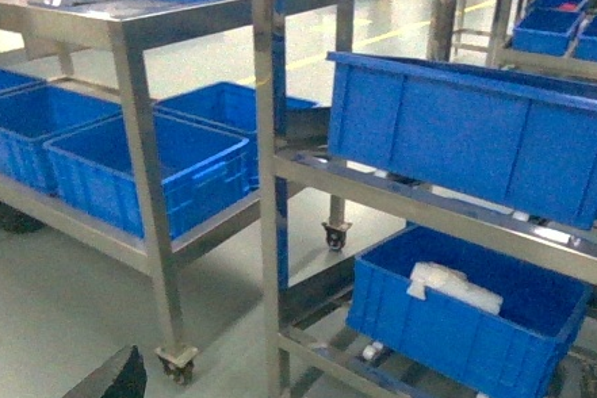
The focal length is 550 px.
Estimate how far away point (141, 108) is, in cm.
101.7
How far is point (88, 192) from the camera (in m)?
1.33
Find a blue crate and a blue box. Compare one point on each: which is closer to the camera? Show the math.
Blue crate: at (542, 146), depth ≈ 74.7 cm
Blue box: at (505, 356), depth ≈ 98.9 cm
Compare the depths: 74.7 < 98.9
Answer: blue crate
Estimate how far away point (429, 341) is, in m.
1.08
